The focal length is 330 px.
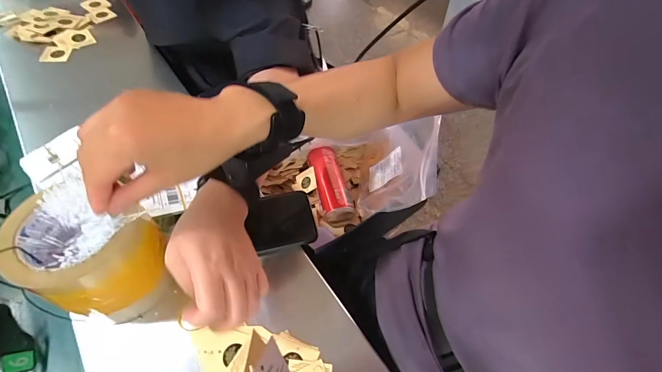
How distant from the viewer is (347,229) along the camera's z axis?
574mm

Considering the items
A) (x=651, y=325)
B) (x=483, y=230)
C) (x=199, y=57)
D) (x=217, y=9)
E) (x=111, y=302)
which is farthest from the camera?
(x=199, y=57)

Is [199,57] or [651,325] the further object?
[199,57]

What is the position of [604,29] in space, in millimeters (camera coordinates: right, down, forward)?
(148, -84, 176)

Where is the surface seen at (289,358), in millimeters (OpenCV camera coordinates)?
(-42, 173, 326)

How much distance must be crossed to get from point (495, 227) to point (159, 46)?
0.613 meters

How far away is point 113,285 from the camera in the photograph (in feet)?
0.951

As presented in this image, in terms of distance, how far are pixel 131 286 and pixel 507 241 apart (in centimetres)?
33.0

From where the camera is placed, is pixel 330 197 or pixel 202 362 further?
pixel 330 197

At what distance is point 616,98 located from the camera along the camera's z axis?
180 mm

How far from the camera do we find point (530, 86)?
8.36 inches

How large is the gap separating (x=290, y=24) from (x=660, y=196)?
0.392 meters

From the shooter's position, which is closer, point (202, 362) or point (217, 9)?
point (202, 362)

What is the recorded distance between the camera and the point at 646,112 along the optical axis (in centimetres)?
17.4

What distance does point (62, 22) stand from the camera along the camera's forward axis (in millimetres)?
628

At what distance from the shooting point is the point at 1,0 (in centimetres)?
78.3

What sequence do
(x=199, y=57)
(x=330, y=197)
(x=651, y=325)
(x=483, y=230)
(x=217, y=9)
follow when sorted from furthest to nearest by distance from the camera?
(x=199, y=57) > (x=330, y=197) > (x=217, y=9) > (x=483, y=230) > (x=651, y=325)

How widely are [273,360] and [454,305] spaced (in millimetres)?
193

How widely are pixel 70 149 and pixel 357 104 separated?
0.382 meters

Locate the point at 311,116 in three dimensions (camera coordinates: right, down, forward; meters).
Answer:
(-0.019, -0.068, 0.317)

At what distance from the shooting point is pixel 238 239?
0.976 feet

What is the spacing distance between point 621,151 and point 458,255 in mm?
155

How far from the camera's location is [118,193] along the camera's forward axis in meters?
0.234
